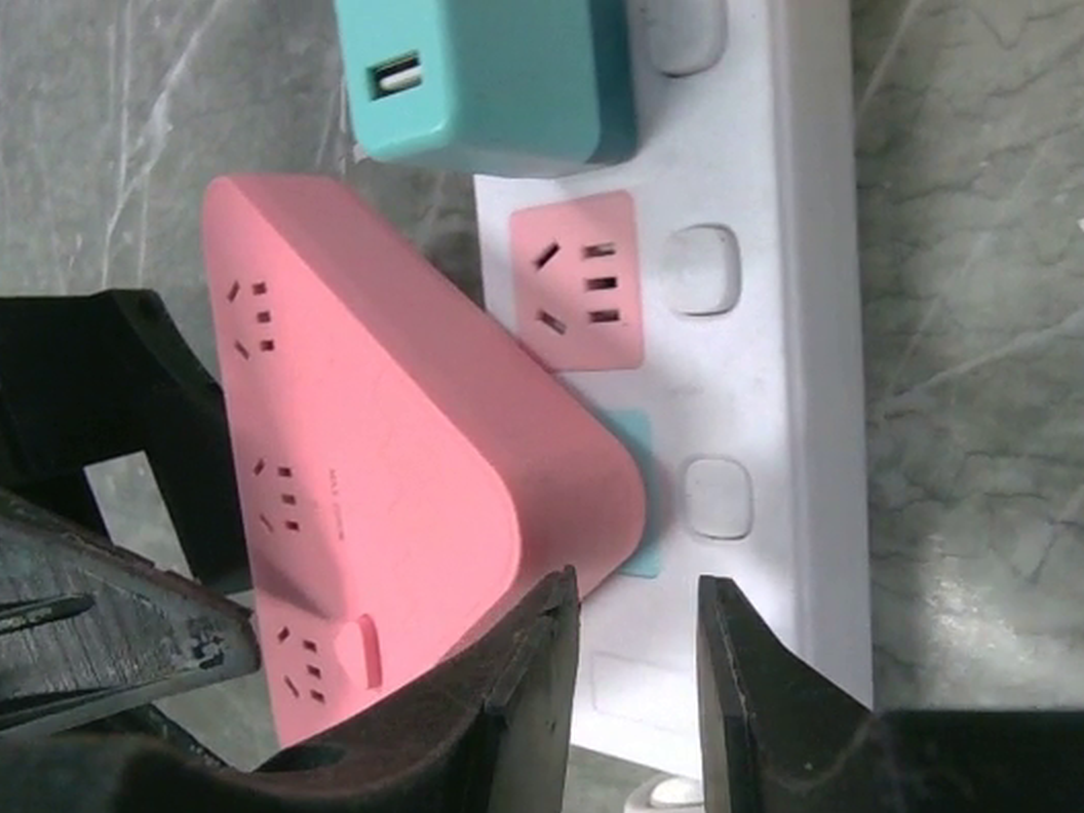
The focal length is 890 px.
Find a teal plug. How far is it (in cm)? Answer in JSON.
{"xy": [487, 72], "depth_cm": 13.2}
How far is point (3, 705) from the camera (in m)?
0.186
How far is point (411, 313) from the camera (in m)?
0.183
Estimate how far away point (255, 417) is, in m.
0.207
